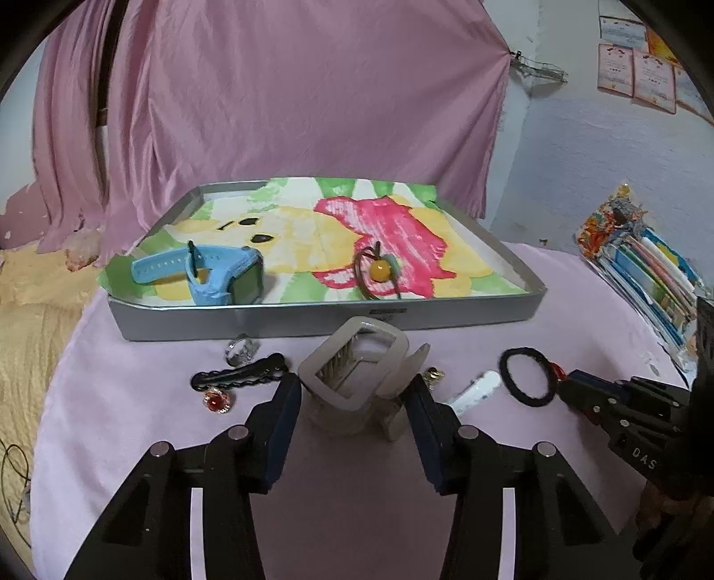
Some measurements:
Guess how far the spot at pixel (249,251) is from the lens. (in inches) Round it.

About 6 inches.

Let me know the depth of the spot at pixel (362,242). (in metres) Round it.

The camera is 0.28 metres from the spot at pixel (362,242).

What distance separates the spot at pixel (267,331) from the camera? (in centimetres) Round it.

About 16 centimetres from the camera.

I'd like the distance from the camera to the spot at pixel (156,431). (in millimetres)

106 millimetres, roughly.

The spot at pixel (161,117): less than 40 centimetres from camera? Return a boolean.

false

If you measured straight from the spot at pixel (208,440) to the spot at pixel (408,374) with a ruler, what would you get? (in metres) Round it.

Close to 0.10 metres.

